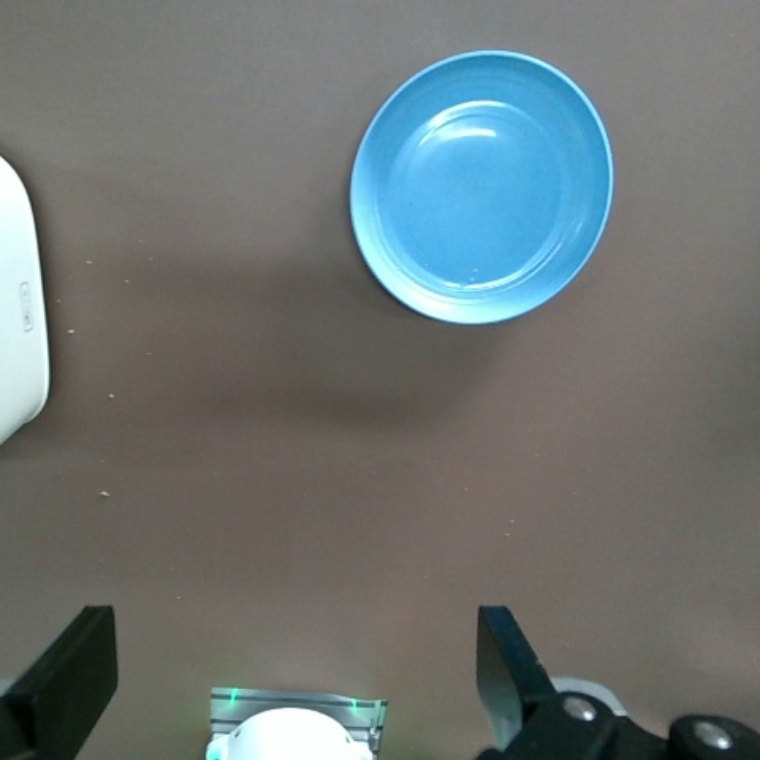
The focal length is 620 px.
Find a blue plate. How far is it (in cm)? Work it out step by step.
Location: (482, 182)
Endpoints: (481, 53), (481, 322)
Apparent span = 322 − 53 = 269 px
True span ≈ 19.6 cm
Distance = focal length × true span / apparent span = 620 × 19.6 / 269 = 45.2 cm
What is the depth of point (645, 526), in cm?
60.5
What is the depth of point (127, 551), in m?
0.601
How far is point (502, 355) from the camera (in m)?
0.536
